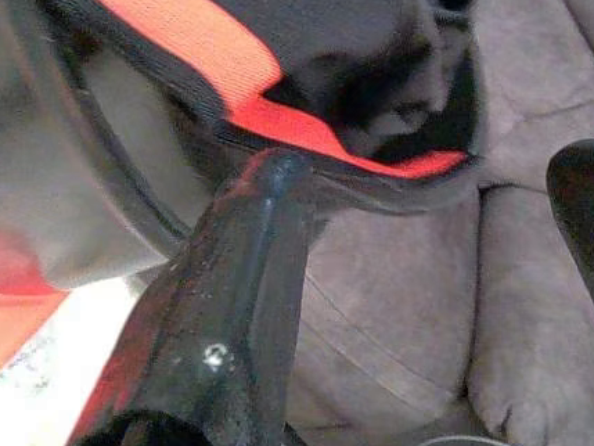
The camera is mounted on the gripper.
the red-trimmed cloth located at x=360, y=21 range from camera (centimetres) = 13.8
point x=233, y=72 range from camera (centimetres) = 12.4
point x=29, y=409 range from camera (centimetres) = 77.0
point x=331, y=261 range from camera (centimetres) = 66.5
